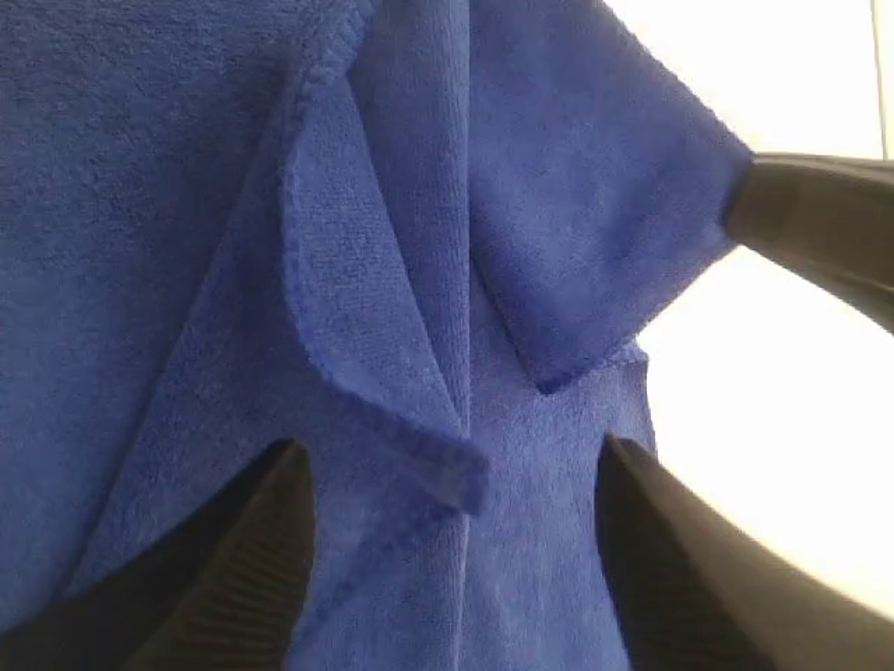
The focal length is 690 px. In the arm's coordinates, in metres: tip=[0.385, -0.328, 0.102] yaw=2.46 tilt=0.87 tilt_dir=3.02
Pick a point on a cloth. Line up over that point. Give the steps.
Cloth: at (383, 234)
Going straight down, the gripper lands at: (257, 447)
Gap right in the picture ≈ 0.021 m
Gap up in the picture ≈ 0.052 m
Picture right, in the arm's axes = (cos(yaw), sin(yaw)) = (cos(2.46), sin(2.46)) = (-0.777, 0.630)
Picture up, in the arm's axes = (-sin(yaw), cos(yaw)) = (-0.630, -0.777)
Move = gap right × picture right + gap up × picture up = 0.021 × (-0.777, 0.630) + 0.052 × (-0.630, -0.777) = (-0.049, -0.027) m
Goal = tip + move = (0.385, -0.328) + (-0.049, -0.027) = (0.336, -0.355) m
Distance to move = √((-0.049)² + (-0.027)²) = 0.056 m
Lined up before moving (within 0.02 m)? 0.056 ≥ 0.02, so no
